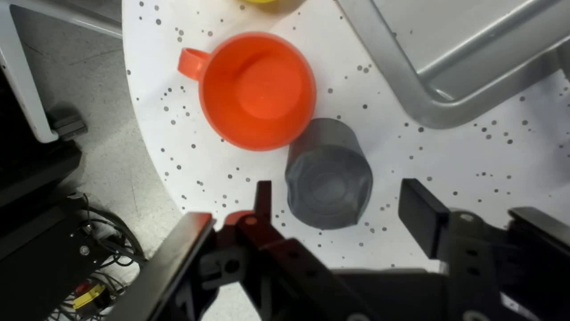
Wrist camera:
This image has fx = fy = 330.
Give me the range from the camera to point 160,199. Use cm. Relative to the camera, point 160,199 sits at a depth of 86.7cm.
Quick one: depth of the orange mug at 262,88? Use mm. The estimated depth of the orange mug at 262,88 from the camera is 182mm.
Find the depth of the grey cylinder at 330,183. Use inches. The camera is separated from the grey cylinder at 330,183 by 5.9in.
